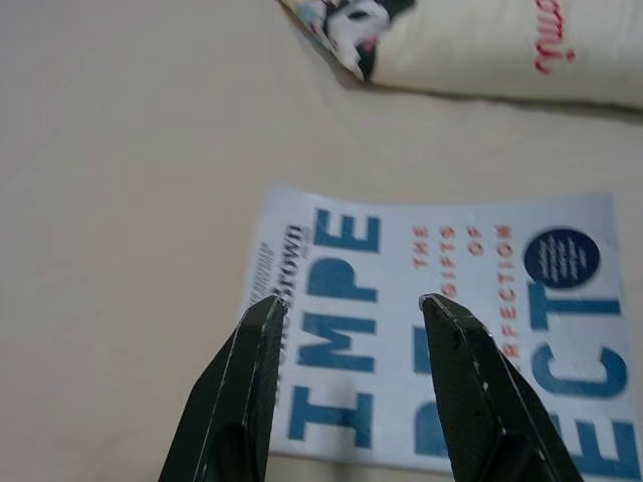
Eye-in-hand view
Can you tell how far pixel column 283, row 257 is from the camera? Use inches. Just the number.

9.3

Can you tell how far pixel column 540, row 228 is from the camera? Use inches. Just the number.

9.0

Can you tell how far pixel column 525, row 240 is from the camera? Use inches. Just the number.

9.1

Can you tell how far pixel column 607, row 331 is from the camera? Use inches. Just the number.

8.0

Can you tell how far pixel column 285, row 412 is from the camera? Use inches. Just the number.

7.9

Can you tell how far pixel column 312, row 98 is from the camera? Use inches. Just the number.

15.6

